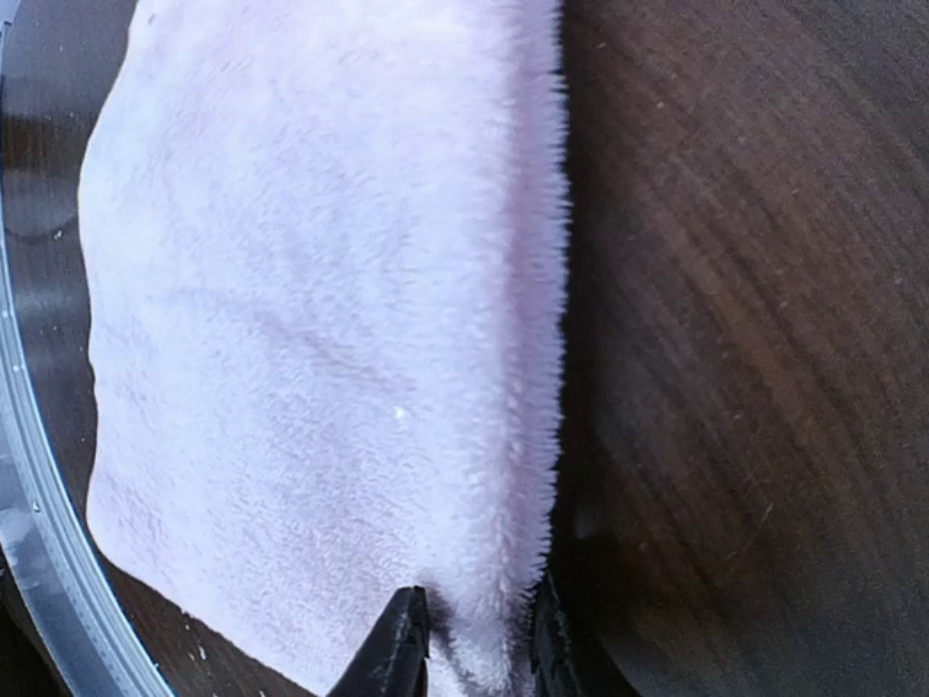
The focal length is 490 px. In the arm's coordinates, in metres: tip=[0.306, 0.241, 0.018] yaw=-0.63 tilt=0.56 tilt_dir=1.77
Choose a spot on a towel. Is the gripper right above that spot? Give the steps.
Towel: pixel (324, 192)
Spot straight below the gripper: (479, 609)
Error right in the picture: about -0.034 m
Error up in the picture: about 0.088 m
Picture right, in the arm's axes = (cos(yaw), sin(yaw)) = (cos(-0.63), sin(-0.63)) = (0.808, -0.589)
Picture up, in the arm's axes = (-sin(yaw), cos(yaw)) = (0.589, 0.808)
Move = error right * picture right + error up * picture up = -0.034 * (0.808, -0.589) + 0.088 * (0.589, 0.808) = (0.024, 0.091) m
Goal = tip + move = (0.306, 0.241) + (0.024, 0.091) = (0.330, 0.332) m
Length of the move = sqrt(0.024^2 + 0.091^2) = 0.094 m
Lined up (within 0.02 m)? 0.094 >= 0.02, so no
